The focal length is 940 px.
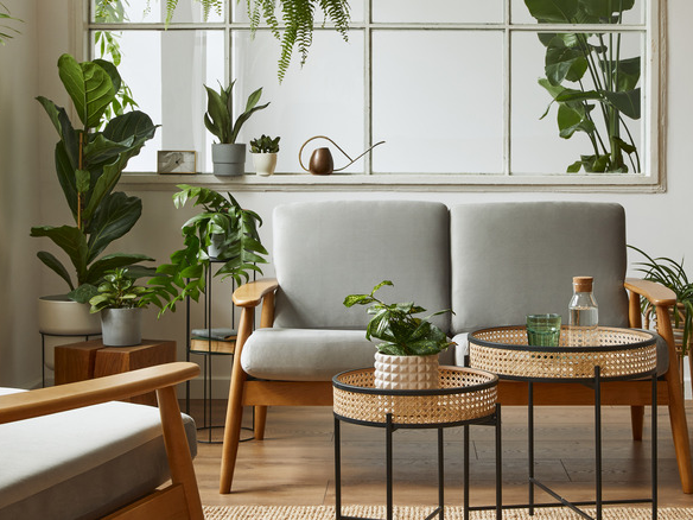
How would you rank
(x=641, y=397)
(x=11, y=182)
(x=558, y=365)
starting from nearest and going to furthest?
(x=558, y=365)
(x=641, y=397)
(x=11, y=182)

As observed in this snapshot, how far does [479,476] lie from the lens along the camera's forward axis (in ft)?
9.51

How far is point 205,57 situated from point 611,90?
1.77 meters

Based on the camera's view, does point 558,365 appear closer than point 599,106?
Yes

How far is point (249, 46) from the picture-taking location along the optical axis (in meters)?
4.12

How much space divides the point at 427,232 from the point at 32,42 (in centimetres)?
197

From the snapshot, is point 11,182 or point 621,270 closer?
point 621,270

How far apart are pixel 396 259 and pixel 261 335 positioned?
0.65 metres

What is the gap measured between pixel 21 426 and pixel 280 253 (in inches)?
62.8

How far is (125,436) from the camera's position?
171cm

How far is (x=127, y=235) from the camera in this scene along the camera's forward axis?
13.6 ft

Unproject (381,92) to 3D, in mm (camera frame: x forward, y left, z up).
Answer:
(4111, -153, 731)

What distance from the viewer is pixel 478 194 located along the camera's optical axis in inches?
160

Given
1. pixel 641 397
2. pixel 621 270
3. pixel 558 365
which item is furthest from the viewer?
pixel 621 270

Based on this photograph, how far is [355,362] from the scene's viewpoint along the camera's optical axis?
276 cm

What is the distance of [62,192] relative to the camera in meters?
4.13

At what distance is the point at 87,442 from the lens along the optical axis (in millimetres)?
1666

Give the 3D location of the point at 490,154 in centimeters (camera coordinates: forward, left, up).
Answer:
(409, -63, 46)

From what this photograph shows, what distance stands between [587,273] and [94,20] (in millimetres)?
2424

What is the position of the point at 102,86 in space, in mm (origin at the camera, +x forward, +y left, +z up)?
(3652, 930, 664)

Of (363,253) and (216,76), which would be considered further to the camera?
(216,76)

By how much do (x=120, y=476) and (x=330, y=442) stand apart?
1.69m

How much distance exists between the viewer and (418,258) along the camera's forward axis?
3.24 m
